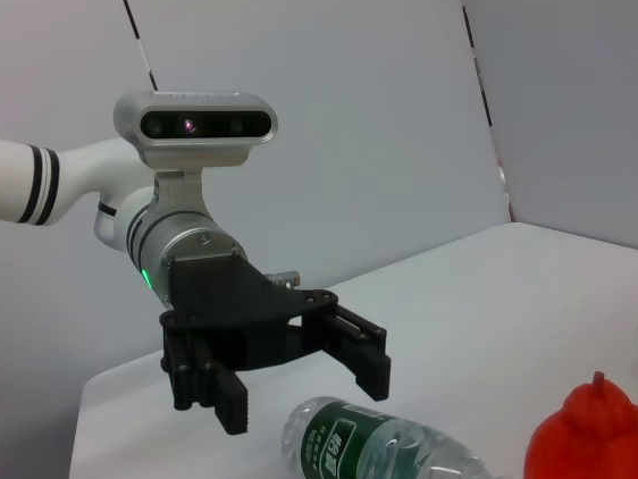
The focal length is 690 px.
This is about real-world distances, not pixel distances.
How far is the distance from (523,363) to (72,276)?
0.532 metres

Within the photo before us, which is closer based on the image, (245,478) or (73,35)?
(245,478)

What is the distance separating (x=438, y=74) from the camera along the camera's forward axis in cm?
89.3

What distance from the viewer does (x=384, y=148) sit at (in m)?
0.894

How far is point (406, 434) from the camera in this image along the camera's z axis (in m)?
0.404

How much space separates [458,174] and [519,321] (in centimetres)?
32.8

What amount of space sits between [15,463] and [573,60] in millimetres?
795

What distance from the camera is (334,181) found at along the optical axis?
88.7cm

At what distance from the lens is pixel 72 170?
0.536m

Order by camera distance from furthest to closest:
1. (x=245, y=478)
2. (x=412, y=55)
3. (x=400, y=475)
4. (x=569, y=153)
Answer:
(x=412, y=55), (x=569, y=153), (x=245, y=478), (x=400, y=475)

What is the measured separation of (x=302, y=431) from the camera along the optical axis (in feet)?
1.482

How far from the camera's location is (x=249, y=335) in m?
0.320

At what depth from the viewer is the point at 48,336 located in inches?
32.62

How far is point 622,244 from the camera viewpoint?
75.0 cm

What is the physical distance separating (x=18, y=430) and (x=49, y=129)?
1.199 feet

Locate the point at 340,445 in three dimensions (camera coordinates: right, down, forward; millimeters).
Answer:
(13, 125, 420)

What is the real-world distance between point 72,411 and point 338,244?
0.392m

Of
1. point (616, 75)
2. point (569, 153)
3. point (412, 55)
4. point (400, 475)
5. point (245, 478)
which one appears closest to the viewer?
point (400, 475)

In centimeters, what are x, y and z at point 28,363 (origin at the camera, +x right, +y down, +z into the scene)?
(-34.7, 14.9, 82.9)

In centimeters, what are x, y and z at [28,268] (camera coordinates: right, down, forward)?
(-34.0, 3.4, 81.0)

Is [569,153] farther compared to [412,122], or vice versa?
[412,122]

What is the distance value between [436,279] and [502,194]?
0.204m

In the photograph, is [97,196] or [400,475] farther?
[97,196]
